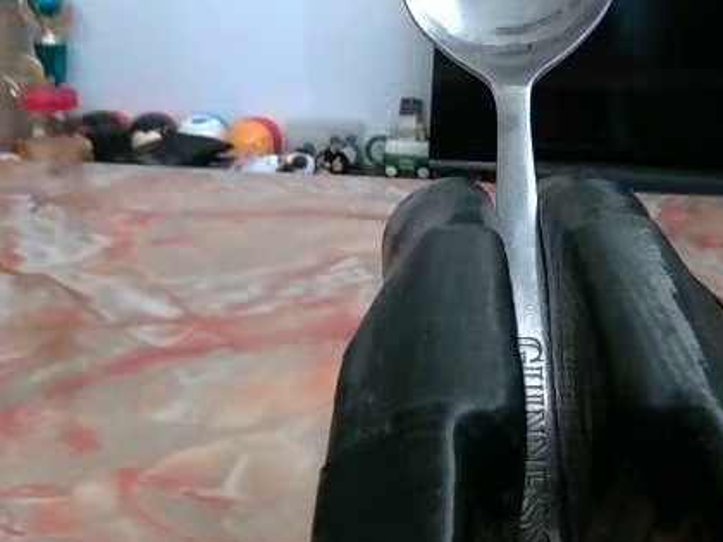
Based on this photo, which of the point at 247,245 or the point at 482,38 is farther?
the point at 247,245

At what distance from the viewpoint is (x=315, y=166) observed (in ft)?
4.592

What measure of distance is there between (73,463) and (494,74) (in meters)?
0.303

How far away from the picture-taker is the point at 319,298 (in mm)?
492

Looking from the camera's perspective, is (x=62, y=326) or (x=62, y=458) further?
(x=62, y=326)

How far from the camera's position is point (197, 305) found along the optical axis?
1.592ft

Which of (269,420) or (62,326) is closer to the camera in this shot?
(269,420)

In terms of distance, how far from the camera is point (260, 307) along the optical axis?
0.478 m

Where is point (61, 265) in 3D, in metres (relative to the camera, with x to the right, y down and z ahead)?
(-0.228, -0.005, 0.552)

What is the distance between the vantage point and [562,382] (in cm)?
7.2

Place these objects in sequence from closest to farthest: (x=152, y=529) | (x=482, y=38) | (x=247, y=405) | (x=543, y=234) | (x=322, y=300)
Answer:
(x=543, y=234), (x=482, y=38), (x=152, y=529), (x=247, y=405), (x=322, y=300)

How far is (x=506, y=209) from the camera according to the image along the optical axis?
8.9cm

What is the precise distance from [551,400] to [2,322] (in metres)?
0.468

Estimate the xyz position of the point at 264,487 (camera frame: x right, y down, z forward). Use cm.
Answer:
(-4.2, 9.5, 32.0)

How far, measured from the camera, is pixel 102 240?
1.968 ft

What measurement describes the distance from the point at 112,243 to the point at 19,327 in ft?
0.476

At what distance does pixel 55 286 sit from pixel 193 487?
0.260 meters

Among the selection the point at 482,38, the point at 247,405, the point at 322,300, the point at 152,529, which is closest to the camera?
the point at 482,38

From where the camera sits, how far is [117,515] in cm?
30.8

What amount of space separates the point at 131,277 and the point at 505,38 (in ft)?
1.516

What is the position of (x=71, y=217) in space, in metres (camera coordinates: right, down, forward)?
(-0.264, -0.050, 0.655)

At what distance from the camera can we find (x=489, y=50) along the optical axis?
0.111m

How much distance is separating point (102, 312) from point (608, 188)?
1.474ft
